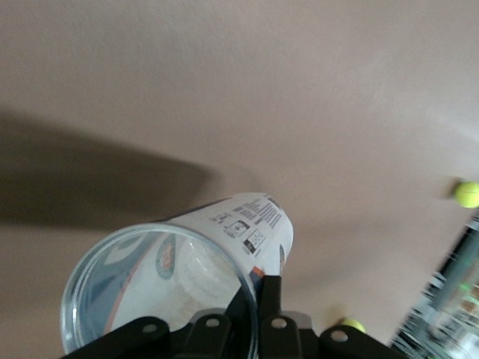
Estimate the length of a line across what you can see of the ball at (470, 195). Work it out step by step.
True span: about 6.6 cm
Endpoints: (470, 181), (470, 208)
Apparent span = 208 - 181 = 27 px
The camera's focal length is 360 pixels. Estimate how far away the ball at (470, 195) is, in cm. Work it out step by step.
Depth = focal length * true span / apparent span = 360 * 6.6 / 27 = 88.0 cm
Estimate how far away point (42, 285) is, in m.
0.28
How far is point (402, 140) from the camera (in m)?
0.58
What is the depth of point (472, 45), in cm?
58.6
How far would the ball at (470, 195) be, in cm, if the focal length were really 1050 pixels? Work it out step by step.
Depth = focal length * true span / apparent span = 1050 * 6.6 / 27 = 256.7 cm
